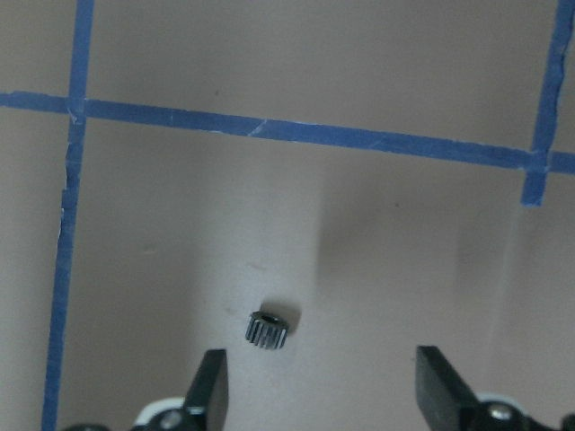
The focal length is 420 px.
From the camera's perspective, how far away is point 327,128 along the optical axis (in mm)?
213

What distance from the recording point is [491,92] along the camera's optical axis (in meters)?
0.201

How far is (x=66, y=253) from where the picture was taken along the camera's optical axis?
0.238 meters

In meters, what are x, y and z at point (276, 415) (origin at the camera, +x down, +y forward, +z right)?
(0.109, 0.228, -0.007)

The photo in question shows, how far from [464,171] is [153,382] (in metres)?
0.204

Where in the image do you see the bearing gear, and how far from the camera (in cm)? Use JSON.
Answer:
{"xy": [268, 330], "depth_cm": 22.2}

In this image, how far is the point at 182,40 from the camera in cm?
22.0

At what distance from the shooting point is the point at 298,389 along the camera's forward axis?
0.740 feet

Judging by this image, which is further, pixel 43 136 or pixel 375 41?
pixel 43 136

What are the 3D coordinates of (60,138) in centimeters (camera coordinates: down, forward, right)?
(-4.3, 23.4, -12.8)

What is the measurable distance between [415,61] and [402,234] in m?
0.086

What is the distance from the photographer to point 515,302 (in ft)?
0.679

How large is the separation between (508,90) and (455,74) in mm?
26

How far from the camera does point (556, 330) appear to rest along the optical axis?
0.673 ft

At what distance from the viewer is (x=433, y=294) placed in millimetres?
212

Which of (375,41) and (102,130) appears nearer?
(375,41)

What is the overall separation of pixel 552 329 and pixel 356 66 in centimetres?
16.3
